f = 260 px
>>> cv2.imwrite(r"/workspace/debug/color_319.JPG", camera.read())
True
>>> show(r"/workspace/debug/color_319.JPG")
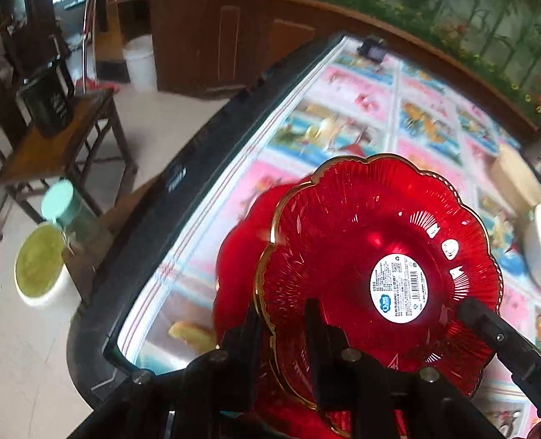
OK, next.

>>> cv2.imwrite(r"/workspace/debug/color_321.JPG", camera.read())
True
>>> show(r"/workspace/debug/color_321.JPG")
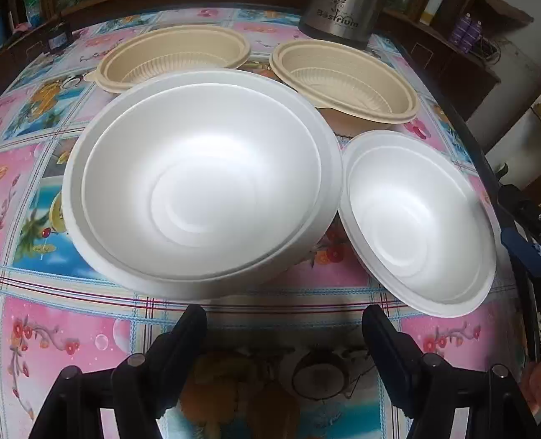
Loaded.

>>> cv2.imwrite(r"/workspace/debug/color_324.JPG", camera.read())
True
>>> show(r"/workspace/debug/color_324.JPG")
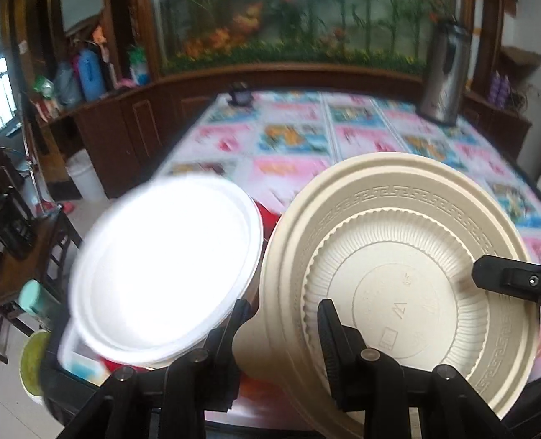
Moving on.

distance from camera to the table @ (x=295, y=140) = 0.454 meters.
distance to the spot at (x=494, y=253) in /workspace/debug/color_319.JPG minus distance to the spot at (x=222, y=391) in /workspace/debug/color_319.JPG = 0.172 meters.
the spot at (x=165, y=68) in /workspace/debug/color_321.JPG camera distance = 0.236 meters.
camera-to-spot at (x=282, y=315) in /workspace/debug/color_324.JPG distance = 0.087 meters.
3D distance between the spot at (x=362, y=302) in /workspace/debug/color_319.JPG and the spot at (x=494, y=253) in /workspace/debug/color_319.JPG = 0.254 meters.
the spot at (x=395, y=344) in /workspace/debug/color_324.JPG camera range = 0.116 meters.
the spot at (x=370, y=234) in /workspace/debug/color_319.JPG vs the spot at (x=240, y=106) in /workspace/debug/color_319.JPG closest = The spot at (x=370, y=234) in /workspace/debug/color_319.JPG.
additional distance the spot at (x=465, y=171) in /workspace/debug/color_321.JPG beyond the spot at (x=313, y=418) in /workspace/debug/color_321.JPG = 0.126 meters.
